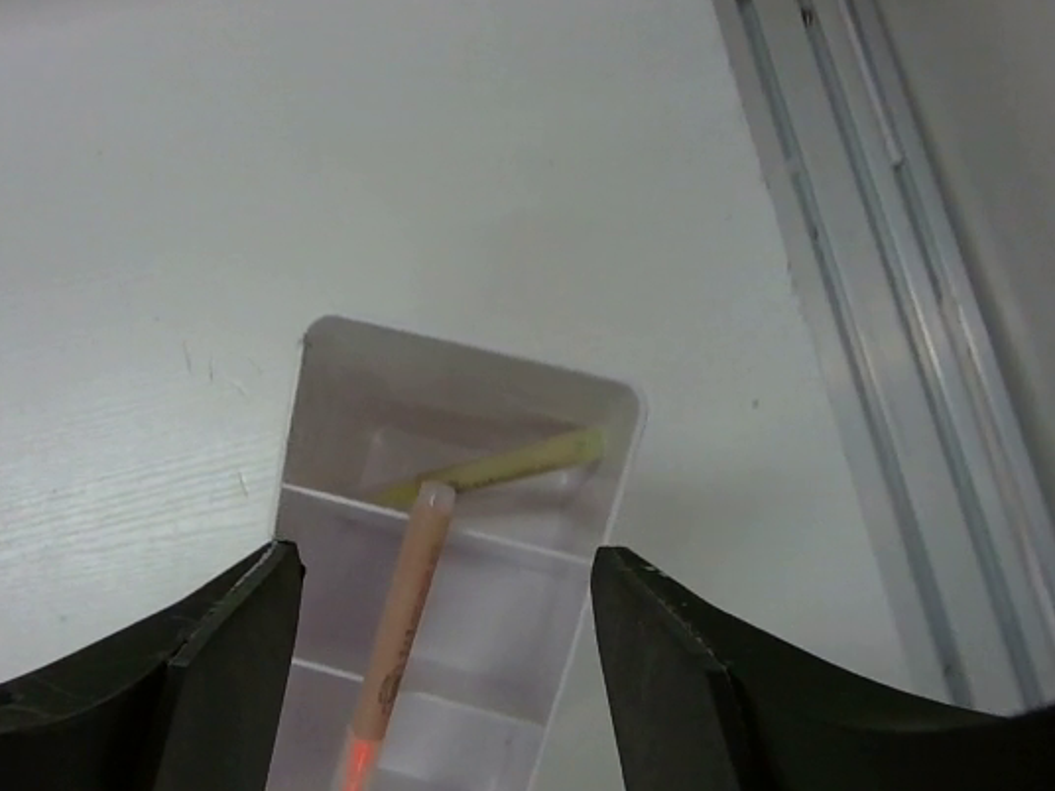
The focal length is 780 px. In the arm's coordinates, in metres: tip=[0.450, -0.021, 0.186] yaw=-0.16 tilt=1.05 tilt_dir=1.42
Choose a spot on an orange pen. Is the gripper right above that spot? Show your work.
Orange pen: at (394, 644)
Spot straight below the gripper: (457, 585)
Error right in the image: about -0.017 m
Error up in the image: about -0.020 m
Image right, in the arm's axes = (cos(yaw), sin(yaw)) = (cos(-0.16), sin(-0.16)) = (0.987, -0.159)
Image up, in the arm's axes = (-sin(yaw), cos(yaw)) = (0.159, 0.987)
Move = error right * image right + error up * image up = -0.017 * (0.987, -0.159) + (-0.020) * (0.159, 0.987) = (-0.020, -0.017) m
Target = tip + move = (0.450, -0.021) + (-0.020, -0.017) = (0.430, -0.038) m
Length of the move = sqrt((-0.020)^2 + (-0.017)^2) = 0.026 m
Lined up (within 0.02 m)? 0.026 >= 0.02, so no
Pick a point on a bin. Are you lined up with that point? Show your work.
Bin: at (459, 368)
Spot straight below the gripper: (457, 585)
Error right in the image: about 0.002 m
Error up in the image: about 0.062 m
Image right, in the arm's axes = (cos(yaw), sin(yaw)) = (cos(-0.16), sin(-0.16)) = (0.987, -0.159)
Image up, in the arm's axes = (-sin(yaw), cos(yaw)) = (0.159, 0.987)
Move = error right * image right + error up * image up = 0.002 * (0.987, -0.159) + 0.062 * (0.159, 0.987) = (0.012, 0.061) m
Target = tip + move = (0.450, -0.021) + (0.012, 0.061) = (0.462, 0.040) m
Length of the move = sqrt(0.012^2 + 0.061^2) = 0.062 m
Lined up (within 0.02 m)? 0.062 >= 0.02, so no
